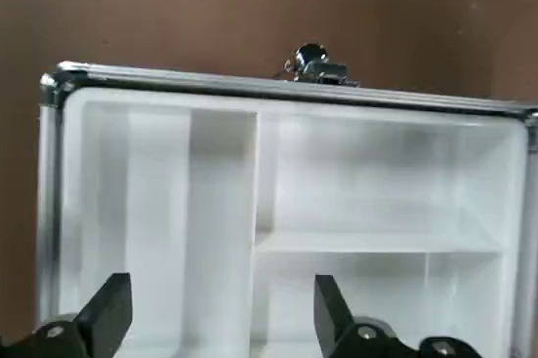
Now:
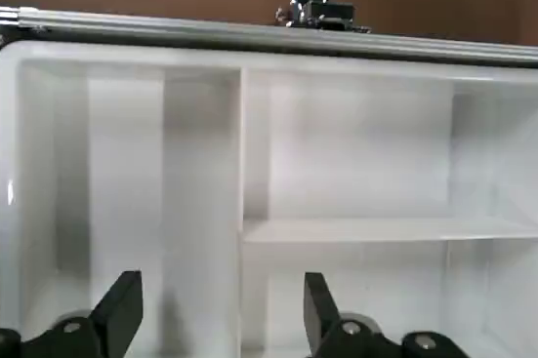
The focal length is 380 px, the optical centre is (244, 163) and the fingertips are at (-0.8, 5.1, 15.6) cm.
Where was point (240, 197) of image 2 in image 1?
[253, 213]
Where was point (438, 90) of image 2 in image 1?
[414, 130]
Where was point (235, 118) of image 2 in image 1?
[251, 149]
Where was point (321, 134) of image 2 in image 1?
[319, 160]
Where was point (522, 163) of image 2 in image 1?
[484, 189]
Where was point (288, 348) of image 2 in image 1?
[289, 342]
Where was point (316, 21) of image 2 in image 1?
[317, 77]
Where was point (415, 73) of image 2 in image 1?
[394, 118]
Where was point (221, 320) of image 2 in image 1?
[231, 317]
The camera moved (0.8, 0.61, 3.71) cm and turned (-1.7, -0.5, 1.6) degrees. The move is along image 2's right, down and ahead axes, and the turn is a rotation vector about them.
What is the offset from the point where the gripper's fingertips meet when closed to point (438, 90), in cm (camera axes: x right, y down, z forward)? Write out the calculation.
Match in image 1: (414, 130)
Lens distortion: small
Corrected for the turn = (414, 130) rotated by (1.7, 0.5, -1.6) degrees = (417, 114)
Disparity in y = 114 − 90 = 24 px
Pixels from centre = 114 − 163 = -49 px
Depth = (focal length × move down − pixels from centre × move ahead) ÷ disparity = (380 × 0.61 − (-49) × 3.71) ÷ 24 = (231.8 − (-181.79)) ÷ 24 = 413.59 ÷ 24 = 17.2 cm
Right of the camera ≈ 8.9 cm
Down from the camera ≈ -3.4 cm
From the fingertips = (right, down, depth) − fingertips = (8.9, -3.4, 17.2) − (-0.8, 5.1, 15.6) = (9.7, -8.5, 1.6) cm
Would closing now pinch that exact spot? no
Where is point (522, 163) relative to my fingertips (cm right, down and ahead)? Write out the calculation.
Match in image 1: (484, 189)
Lens distortion: small
Corrected for the turn = (484, 189) rotated by (1.7, 0.5, -1.6) degrees = (489, 171)
Disparity in x = 489 − 522 = -33 px
Pixels from centre = 489 − 244 = 245 px
Depth = (focal length × move right − pixels from centre × move ahead) ÷ disparity = (380 × 0.8 − 245 × 3.71) ÷ (-33) = (304 − 908.95) ÷ (-33) = -604.95 ÷ (-33) = 18.3 cm
Right of the camera ≈ 13.6 cm
Down from the camera ≈ 0.0 cm
From the fingertips = (right, down, depth) − fingertips = (13.6, 0.0, 18.3) − (-0.8, 5.1, 15.6) = (14.4, -5.1, 2.7) cm
Would closing now pinch that exact spot? no
